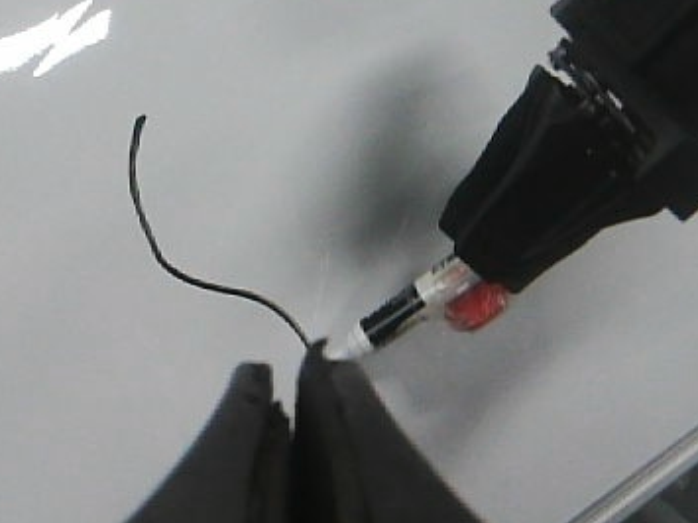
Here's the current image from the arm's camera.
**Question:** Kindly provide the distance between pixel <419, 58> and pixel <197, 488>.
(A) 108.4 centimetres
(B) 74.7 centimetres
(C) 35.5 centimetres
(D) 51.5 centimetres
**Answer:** C

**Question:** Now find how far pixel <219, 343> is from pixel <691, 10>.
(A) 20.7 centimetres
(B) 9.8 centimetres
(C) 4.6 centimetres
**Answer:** A

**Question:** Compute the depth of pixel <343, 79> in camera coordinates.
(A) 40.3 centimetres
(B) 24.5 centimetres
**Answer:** A

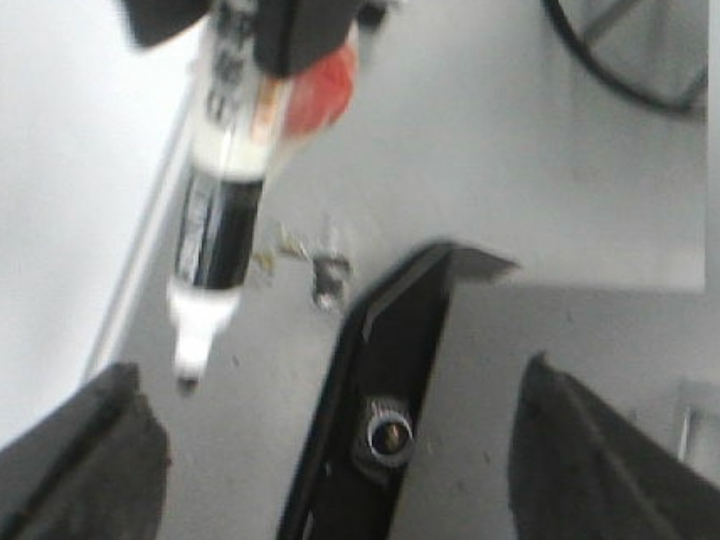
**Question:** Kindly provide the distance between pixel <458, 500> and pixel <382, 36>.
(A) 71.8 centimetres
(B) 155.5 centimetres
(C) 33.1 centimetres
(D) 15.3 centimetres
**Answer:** A

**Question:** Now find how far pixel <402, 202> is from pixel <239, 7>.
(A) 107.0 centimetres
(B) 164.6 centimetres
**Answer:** A

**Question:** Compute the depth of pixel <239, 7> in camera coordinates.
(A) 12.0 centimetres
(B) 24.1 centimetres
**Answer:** A

